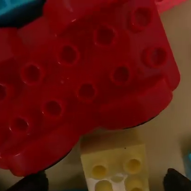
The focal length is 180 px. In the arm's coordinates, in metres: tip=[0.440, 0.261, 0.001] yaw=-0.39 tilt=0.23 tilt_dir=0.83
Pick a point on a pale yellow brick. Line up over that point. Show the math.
Pale yellow brick: at (117, 174)
Going straight down, the gripper lands at: (105, 178)
Error right in the image ≈ 0.006 m
Error up in the image ≈ 0.004 m
Image right, in the arm's axes = (cos(yaw), sin(yaw)) = (cos(-0.39), sin(-0.39)) = (0.925, -0.380)
Image up, in the arm's axes = (-sin(yaw), cos(yaw)) = (0.380, 0.925)
Move = error right * image right + error up * image up = 0.006 * (0.925, -0.380) + 0.004 * (0.380, 0.925) = (0.007, 0.001) m
Target = tip + move = (0.440, 0.261) + (0.007, 0.001) = (0.447, 0.262) m
Length of the move = sqrt(0.007^2 + 0.001^2) = 0.007 m
Lined up already (within 0.02 m)? 0.007 < 0.02, so yes
